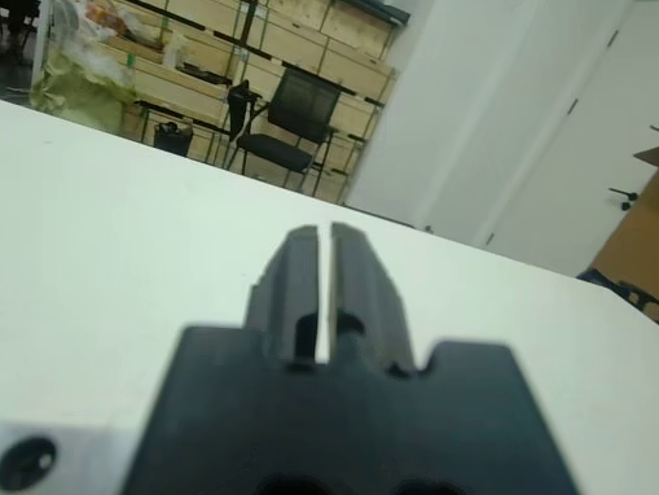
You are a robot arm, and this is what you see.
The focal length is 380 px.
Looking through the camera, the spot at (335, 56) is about 272.5 centimeters away.
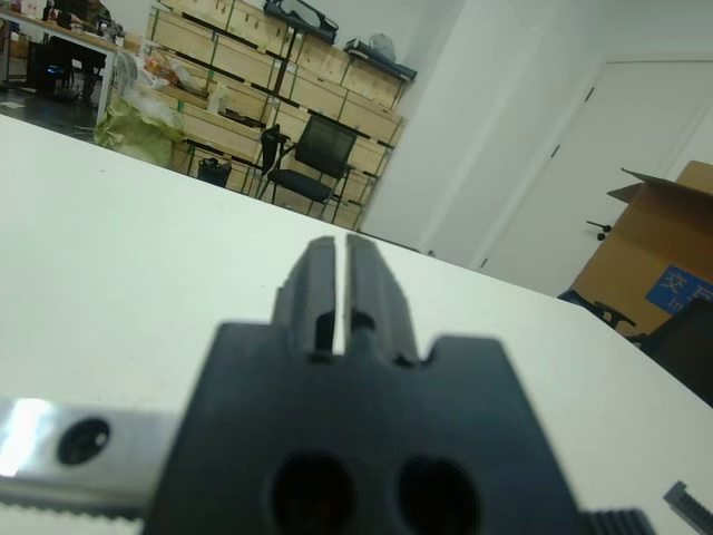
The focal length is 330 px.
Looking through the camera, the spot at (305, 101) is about 279.9 centimeters away.
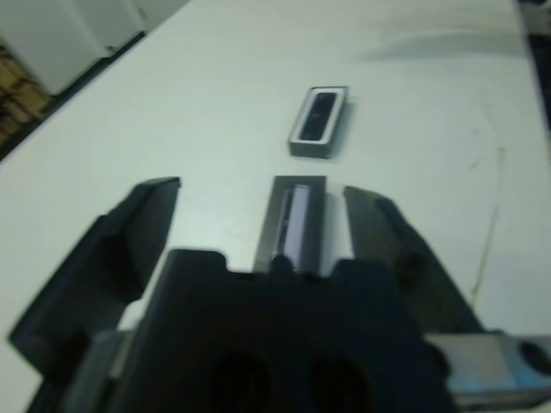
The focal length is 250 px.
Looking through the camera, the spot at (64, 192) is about 36.7 centimeters away.
